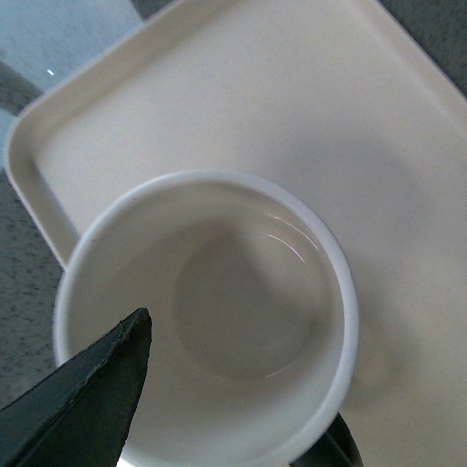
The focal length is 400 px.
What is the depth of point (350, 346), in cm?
12.1
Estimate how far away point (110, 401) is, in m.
0.079
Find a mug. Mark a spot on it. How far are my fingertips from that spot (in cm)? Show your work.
Where the fingertips would meet: pixel (315, 321), depth ≈ 10.0 cm
Mug: pixel (240, 275), depth ≈ 21.6 cm
Forward = object depth - fingertip depth = 21.6 - 10.0 = 11.6 cm
Right of the fingertips ≈ -3.2 cm
Down from the fingertips ≈ 0.1 cm
Straight-line distance = √(forward² + right² + down²) = √(11.6² + (-3.2)² + 0.1²) = 12.0 cm
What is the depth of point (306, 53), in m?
0.236
